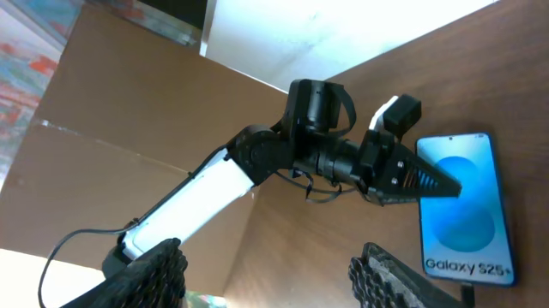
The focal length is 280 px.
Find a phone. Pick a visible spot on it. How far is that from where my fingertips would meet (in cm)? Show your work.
Where the fingertips would meet: pixel (271, 254), depth ≈ 9.5 cm
Phone: pixel (464, 205), depth ≈ 30.2 cm
Ahead = object depth − fingertip depth = 30.2 − 9.5 = 20.7 cm
Right of the fingertips ≈ 21.0 cm
Down from the fingertips ≈ 2.3 cm
Total distance = √(ahead² + right² + down²) = √(20.7² + 21.0² + 2.3²) = 29.6 cm
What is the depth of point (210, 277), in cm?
101.9
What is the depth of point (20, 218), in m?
0.814
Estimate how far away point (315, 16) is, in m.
0.564
